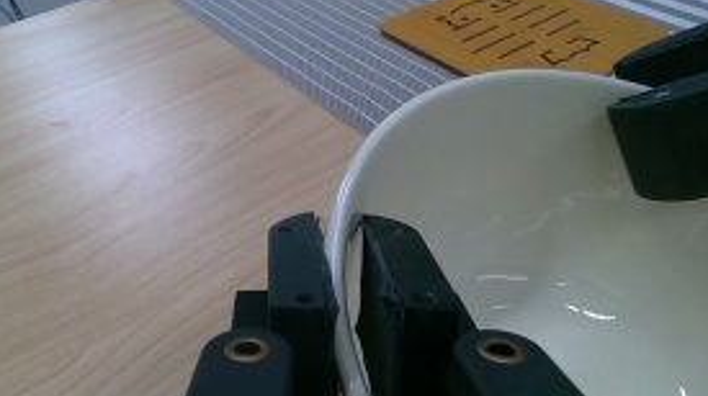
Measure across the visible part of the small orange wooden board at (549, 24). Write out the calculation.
Real span ~ 18.1 cm
Endpoints: (384, 24), (657, 24)
Span in the image = 657 - 384 = 273 px
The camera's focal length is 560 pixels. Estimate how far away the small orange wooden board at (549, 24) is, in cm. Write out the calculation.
Distance = focal length * real span / span in the image = 560 * 18.1 / 273 = 37.1 cm
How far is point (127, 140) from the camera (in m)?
0.33
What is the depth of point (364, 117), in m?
0.33
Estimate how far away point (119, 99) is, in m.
0.36
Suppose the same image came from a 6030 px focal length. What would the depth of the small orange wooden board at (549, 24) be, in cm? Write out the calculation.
Distance = focal length * real span / span in the image = 6030 * 18.1 / 273 = 399.8 cm
